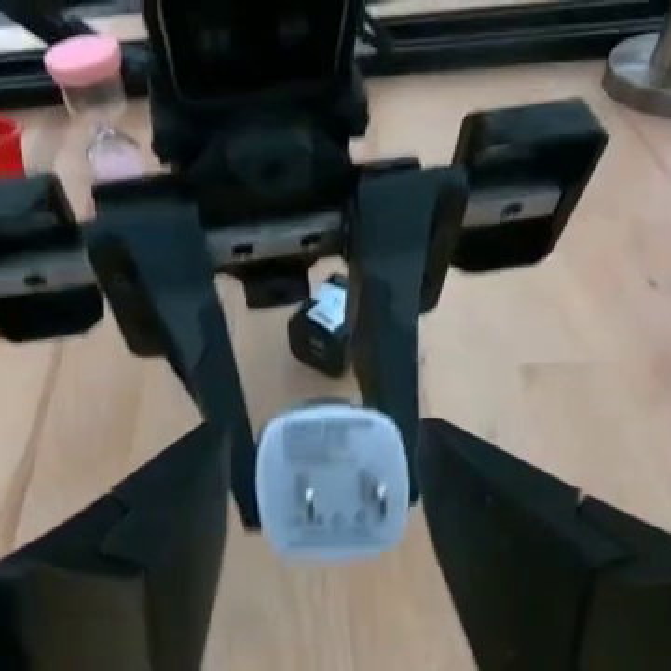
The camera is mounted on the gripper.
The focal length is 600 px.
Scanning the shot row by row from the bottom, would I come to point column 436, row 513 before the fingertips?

Yes.

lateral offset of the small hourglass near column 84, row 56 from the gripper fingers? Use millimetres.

Looks like 114 millimetres left.

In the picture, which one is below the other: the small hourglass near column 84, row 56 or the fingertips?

In the picture, the fingertips are below the small hourglass near column 84, row 56.

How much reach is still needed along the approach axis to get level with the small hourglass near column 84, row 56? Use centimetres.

Around 28.1 centimetres forward.

